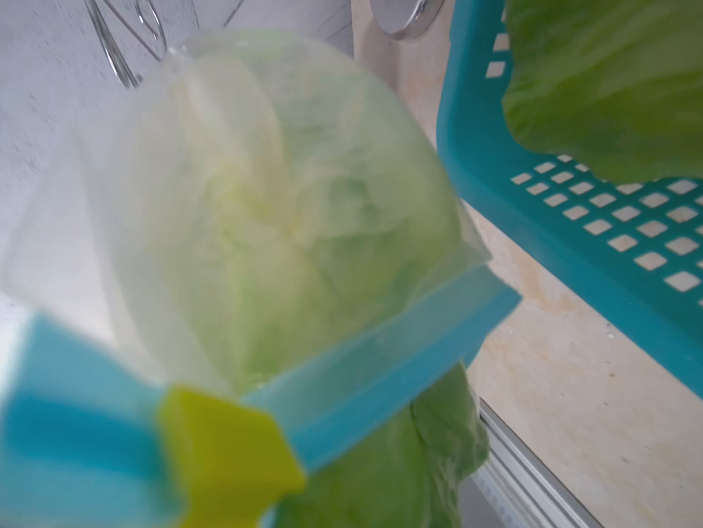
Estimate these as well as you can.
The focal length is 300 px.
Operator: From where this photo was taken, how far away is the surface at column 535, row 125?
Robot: About 116 millimeters
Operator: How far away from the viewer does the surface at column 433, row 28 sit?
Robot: About 310 millimeters
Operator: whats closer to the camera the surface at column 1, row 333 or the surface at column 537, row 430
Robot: The surface at column 537, row 430
